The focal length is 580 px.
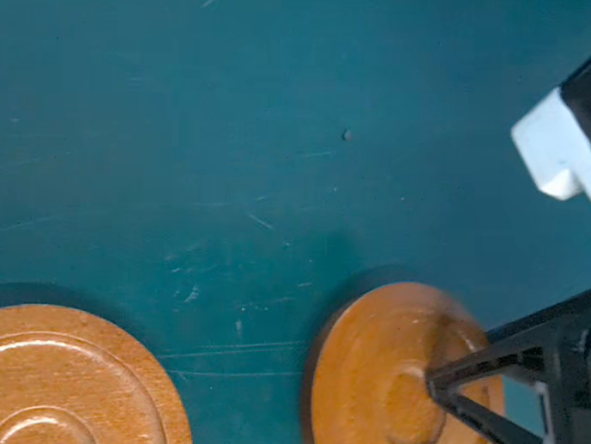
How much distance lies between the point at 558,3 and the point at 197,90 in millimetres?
234

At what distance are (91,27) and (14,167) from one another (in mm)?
62

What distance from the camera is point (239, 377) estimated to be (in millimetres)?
232

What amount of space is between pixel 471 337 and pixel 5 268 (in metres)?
0.209

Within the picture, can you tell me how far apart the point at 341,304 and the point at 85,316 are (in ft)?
0.378

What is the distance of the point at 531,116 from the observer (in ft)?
0.662

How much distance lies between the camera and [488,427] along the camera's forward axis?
0.233 metres

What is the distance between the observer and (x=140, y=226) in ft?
0.747

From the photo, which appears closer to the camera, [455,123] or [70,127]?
[70,127]

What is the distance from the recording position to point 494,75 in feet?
1.118

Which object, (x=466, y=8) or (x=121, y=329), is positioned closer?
(x=121, y=329)

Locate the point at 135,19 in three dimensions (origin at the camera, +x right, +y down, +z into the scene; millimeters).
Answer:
(-66, -72, 248)

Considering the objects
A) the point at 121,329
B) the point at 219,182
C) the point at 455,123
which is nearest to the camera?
the point at 121,329

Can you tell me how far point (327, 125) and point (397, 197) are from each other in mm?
47

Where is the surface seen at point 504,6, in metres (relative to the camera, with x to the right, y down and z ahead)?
(0.110, -0.102, 0.355)

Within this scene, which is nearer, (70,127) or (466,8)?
(70,127)

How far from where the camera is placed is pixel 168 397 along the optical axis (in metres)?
0.206

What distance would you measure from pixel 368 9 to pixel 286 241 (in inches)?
4.68

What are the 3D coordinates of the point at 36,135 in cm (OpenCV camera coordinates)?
(-9.7, -2.8, 21.8)

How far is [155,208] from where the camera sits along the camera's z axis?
0.762 feet

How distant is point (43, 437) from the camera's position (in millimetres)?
185

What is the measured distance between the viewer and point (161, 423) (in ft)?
0.666

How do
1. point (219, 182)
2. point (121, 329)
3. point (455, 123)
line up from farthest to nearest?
point (455, 123), point (219, 182), point (121, 329)
